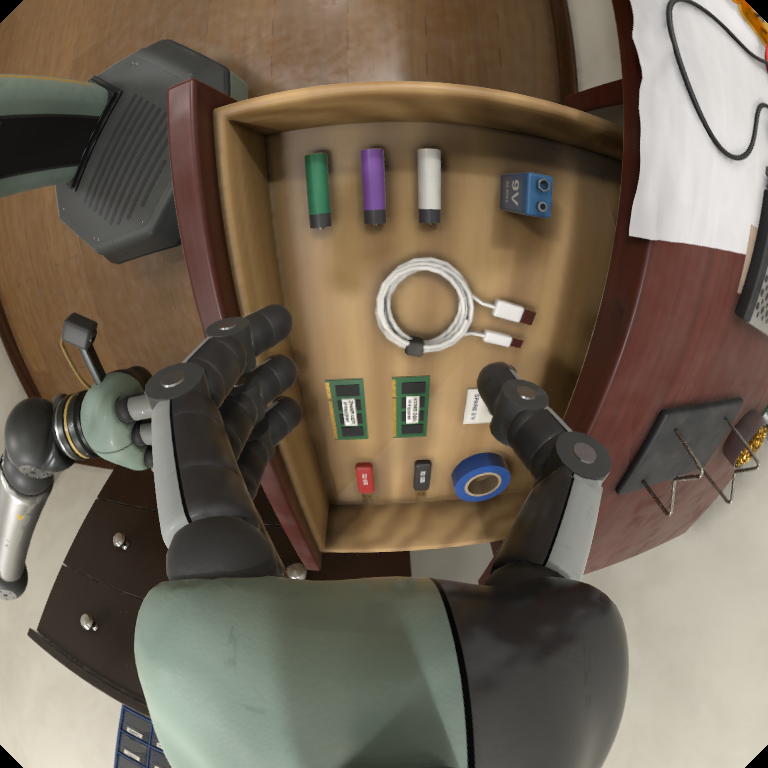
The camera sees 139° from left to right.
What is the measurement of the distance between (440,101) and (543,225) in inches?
4.76

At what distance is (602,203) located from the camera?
6.89 inches

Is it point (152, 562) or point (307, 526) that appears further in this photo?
point (152, 562)

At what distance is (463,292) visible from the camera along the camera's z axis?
21.1 centimetres

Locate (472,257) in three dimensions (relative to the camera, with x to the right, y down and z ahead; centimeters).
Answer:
(6.2, -8.9, 20.5)

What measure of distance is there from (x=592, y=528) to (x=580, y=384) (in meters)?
0.120

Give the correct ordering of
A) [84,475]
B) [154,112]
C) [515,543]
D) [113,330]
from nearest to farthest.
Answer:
1. [515,543]
2. [154,112]
3. [113,330]
4. [84,475]

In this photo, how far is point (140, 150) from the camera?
0.368 m

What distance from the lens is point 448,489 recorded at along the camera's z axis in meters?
0.347

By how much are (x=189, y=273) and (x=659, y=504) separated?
322mm

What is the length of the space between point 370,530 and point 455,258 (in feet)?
0.940

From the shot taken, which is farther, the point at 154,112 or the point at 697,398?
the point at 154,112

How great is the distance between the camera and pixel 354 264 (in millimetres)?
207

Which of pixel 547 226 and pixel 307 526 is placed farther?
pixel 307 526

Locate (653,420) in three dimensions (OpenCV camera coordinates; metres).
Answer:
(0.173, 0.023, 0.152)

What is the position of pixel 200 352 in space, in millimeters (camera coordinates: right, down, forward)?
(-53, -9, 81)

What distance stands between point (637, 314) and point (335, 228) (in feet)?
0.605

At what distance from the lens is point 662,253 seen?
0.095 metres

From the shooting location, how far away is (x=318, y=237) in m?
0.195

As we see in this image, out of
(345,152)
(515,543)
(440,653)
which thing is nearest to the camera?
(440,653)

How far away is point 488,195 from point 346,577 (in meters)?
0.537

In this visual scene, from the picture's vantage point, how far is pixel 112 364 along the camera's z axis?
91.6 cm

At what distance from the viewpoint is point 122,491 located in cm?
56.3
